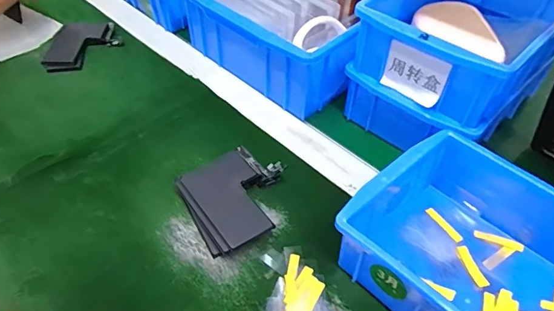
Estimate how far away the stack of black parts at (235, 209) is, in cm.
36.5
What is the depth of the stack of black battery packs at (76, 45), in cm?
52.9
